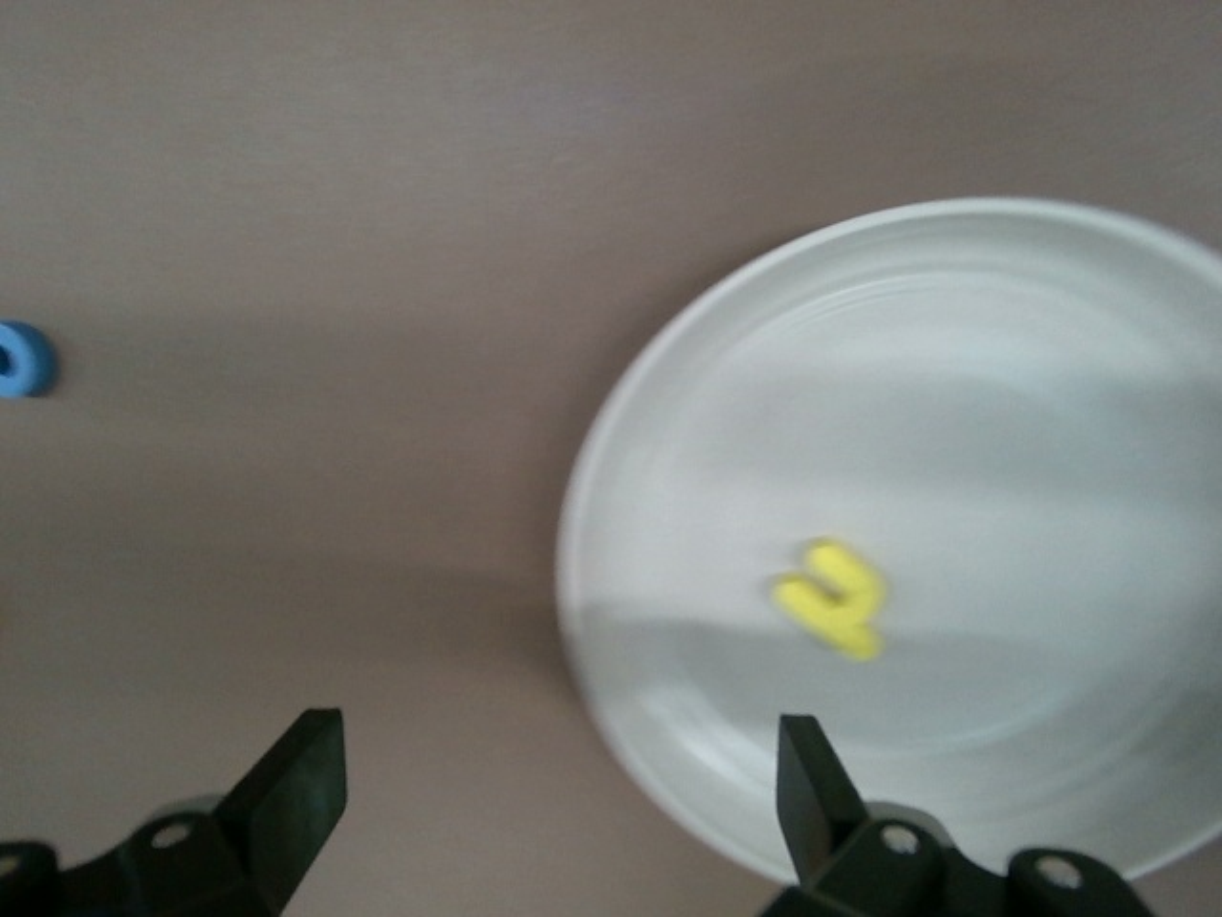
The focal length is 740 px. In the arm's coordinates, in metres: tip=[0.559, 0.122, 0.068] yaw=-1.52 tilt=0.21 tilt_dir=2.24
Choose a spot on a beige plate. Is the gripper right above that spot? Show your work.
Beige plate: pixel (1072, 325)
Spot straight below the gripper: (608, 623)
Error right in the image ≈ 0.118 m
Error up in the image ≈ 0.085 m
Image right, in the arm's axes = (cos(yaw), sin(yaw)) = (cos(-1.52), sin(-1.52)) = (0.051, -0.999)
Image up, in the arm's axes = (-sin(yaw), cos(yaw)) = (0.999, 0.051)
Move = error right * image right + error up * image up = 0.118 * (0.051, -0.999) + 0.085 * (0.999, 0.051) = (0.091, -0.114) m
Target = tip + move = (0.559, 0.122) + (0.091, -0.114) = (0.650, 0.008) m
Length of the move = sqrt(0.091^2 + (-0.114)^2) = 0.146 m
Lined up (within 0.02 m)? 0.146 >= 0.02, so no
